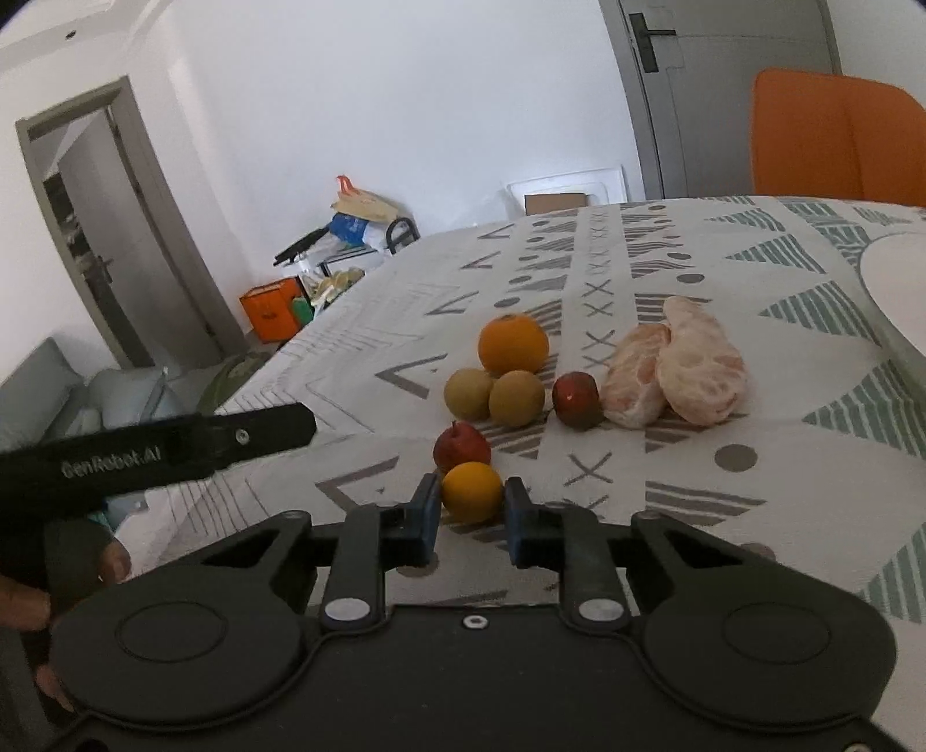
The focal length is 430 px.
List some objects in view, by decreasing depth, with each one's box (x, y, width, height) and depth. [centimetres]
- orange box: [240, 278, 63, 65], 225.9 cm
- blue plastic bag: [328, 213, 41, 33], 169.7 cm
- peeled pomelo segment: [600, 324, 70, 105], 17.9 cm
- peeled pomelo segment: [657, 297, 91, 129], 15.9 cm

